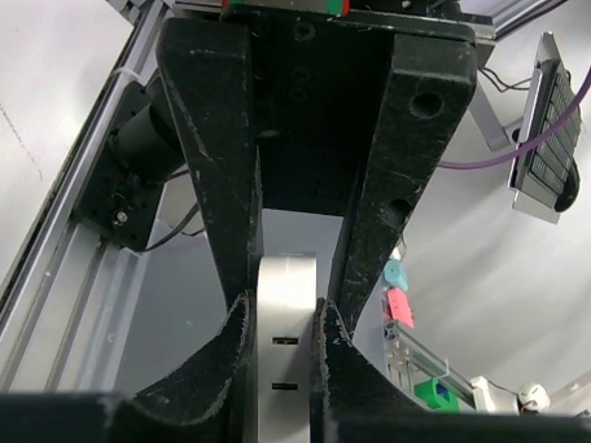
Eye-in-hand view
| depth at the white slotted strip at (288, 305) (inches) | 5.2 |
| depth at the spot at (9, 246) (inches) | 14.8 |
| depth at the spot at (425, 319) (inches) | 55.4 |
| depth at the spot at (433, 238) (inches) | 45.5 |
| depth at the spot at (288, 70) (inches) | 5.2 |
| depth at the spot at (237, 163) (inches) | 5.3 |
